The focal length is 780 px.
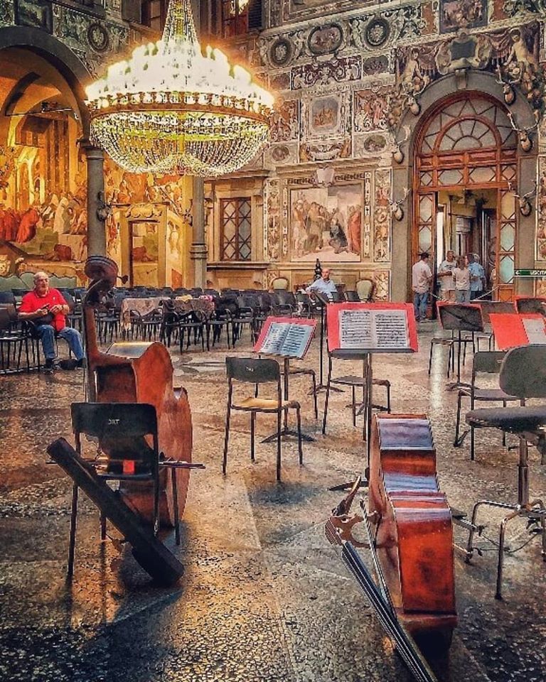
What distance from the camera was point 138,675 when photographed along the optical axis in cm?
258

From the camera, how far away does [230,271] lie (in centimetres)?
2005

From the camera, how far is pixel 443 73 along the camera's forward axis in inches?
647

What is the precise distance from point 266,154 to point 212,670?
17547mm

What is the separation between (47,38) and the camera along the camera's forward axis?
51.4 ft

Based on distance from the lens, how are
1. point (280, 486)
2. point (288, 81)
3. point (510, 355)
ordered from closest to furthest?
point (510, 355)
point (280, 486)
point (288, 81)

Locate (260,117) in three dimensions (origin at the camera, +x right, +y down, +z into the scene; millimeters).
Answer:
(-175, -3141, 10977)

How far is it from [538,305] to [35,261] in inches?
576

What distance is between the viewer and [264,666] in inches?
104

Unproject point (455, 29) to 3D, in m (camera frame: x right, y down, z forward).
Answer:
(3.79, -6.48, 16.23)

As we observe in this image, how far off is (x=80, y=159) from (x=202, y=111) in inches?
459

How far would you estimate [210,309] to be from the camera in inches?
485

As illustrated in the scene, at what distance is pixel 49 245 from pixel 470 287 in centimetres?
1078

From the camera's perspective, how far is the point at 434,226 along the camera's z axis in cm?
1733

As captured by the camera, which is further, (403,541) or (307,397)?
(307,397)

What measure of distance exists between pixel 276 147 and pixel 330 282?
5.21 metres

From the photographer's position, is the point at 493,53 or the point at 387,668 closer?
the point at 387,668

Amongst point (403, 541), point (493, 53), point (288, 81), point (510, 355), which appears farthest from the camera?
point (288, 81)

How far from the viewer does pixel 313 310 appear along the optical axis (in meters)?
15.1

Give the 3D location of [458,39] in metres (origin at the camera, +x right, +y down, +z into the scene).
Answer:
(3.83, -6.25, 16.17)

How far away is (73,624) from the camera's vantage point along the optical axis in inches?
116

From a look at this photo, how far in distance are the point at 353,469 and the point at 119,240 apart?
55.4ft

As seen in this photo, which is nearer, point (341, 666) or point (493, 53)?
point (341, 666)
